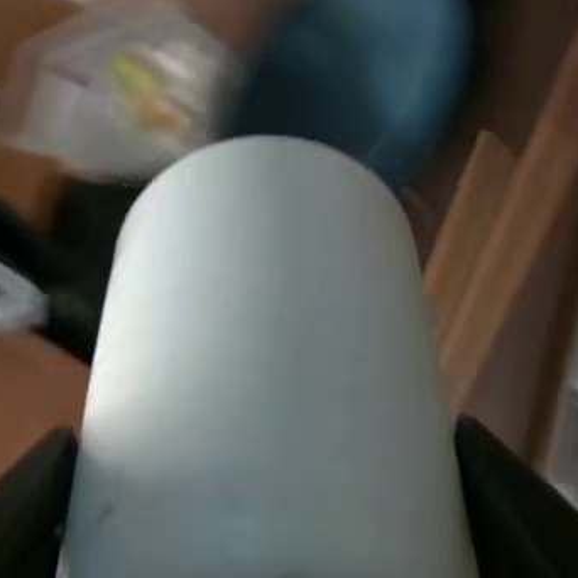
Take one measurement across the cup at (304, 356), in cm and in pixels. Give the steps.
True size ~ 5.6 cm
Opposite edges: (95, 356), (435, 356)
Size in pixels = 435 - 95 = 340 px
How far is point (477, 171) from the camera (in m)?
0.321
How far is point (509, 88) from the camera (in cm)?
32.0
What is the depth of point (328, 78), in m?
0.424
